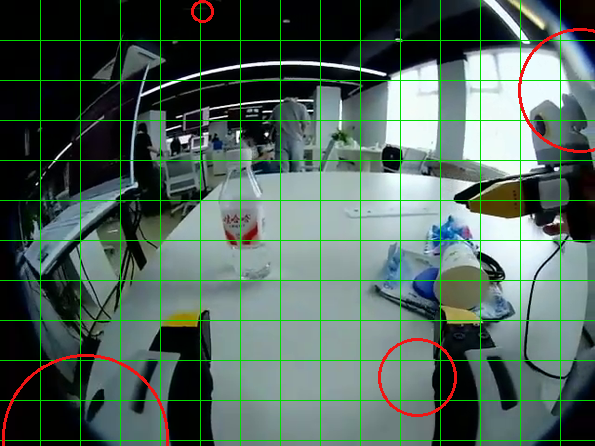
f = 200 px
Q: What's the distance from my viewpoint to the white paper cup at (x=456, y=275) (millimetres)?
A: 179
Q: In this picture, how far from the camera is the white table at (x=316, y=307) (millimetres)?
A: 227
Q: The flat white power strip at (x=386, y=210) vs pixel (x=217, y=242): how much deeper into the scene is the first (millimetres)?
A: 161
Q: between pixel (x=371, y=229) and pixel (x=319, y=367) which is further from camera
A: pixel (x=371, y=229)
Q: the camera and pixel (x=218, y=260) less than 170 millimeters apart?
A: No
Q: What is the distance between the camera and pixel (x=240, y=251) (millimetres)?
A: 233
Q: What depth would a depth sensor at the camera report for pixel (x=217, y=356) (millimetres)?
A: 152
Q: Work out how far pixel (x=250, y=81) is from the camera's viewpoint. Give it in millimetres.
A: 3872
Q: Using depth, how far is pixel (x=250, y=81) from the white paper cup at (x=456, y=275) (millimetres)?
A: 5694
